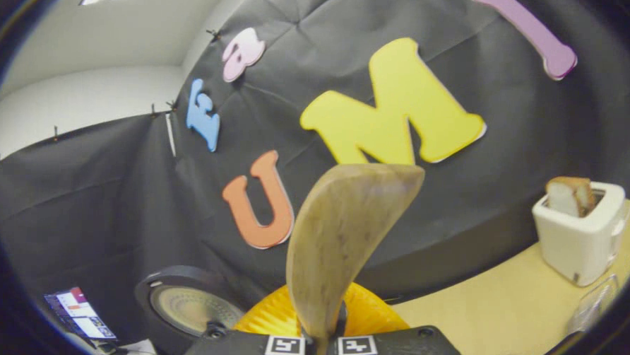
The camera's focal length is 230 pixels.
Camera distance of the surface at (494, 211) (mm)? No need to be exact. -> ~370 mm
Report the depth value at the surface at (290, 61). Measure in mm. No need to be exact. -> ~615 mm
Say the depth of the surface at (273, 150). Measure in mm. No need to be exact. -> ~643 mm
What is the Euclidean distance between the surface at (273, 150) and the surface at (387, 285) (mm)? No need to be exact. -> ~526 mm
Say whether the surface at (387, 285) is located less than 300 mm from the camera that shot this. Return a boolean. -> false
Work out how far the surface at (283, 216) is from the camera's viewpoint. Measure in mm. No need to be exact. -> ~622 mm
Estimate the camera's range to the surface at (304, 175). Measure in mm. No need to be exact. -> ~597 mm
